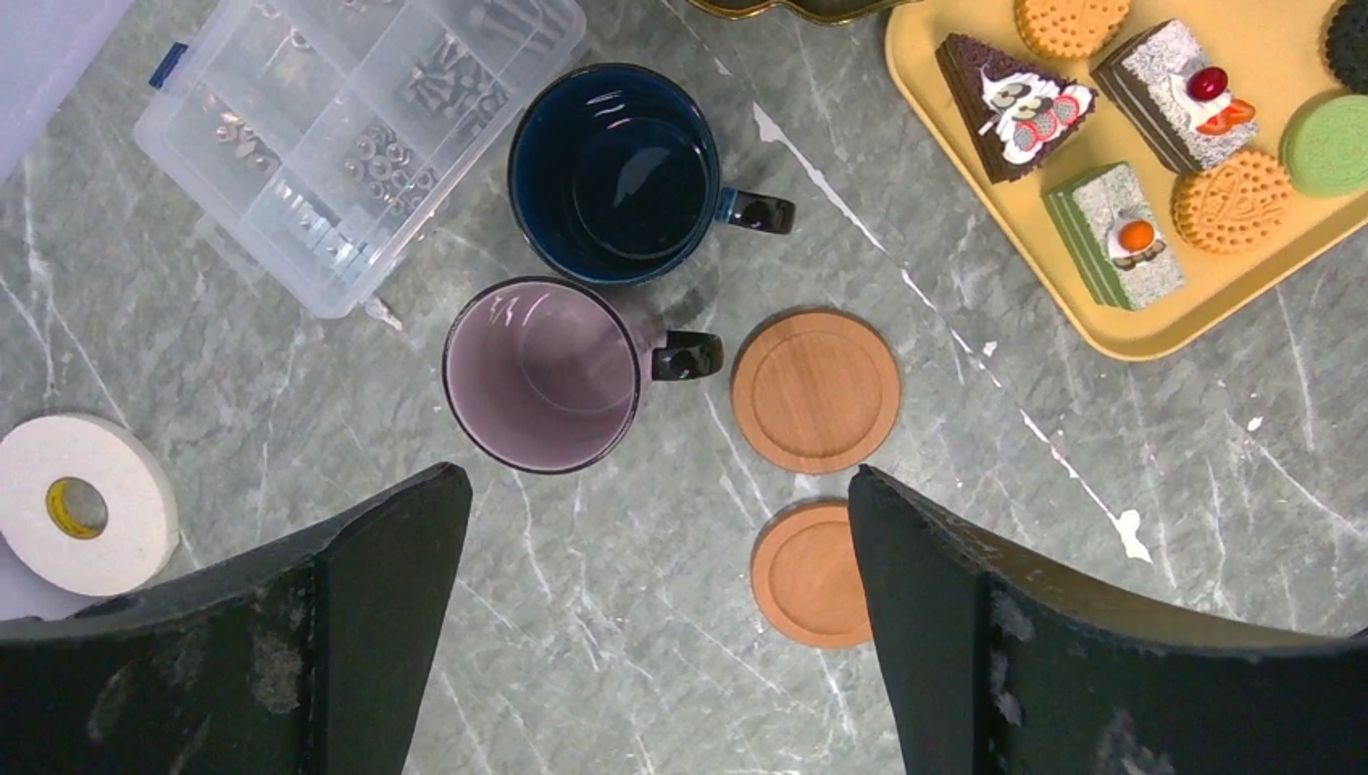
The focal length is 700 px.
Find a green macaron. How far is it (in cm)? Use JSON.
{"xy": [1331, 144], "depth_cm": 32.1}
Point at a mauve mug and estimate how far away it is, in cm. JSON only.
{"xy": [539, 377], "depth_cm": 38.7}
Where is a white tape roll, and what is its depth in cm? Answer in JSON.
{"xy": [83, 502], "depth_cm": 44.3}
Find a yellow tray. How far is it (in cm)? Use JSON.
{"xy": [1260, 283], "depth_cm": 33.4}
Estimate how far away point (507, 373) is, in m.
0.36
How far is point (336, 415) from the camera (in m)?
0.41
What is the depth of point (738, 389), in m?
0.38
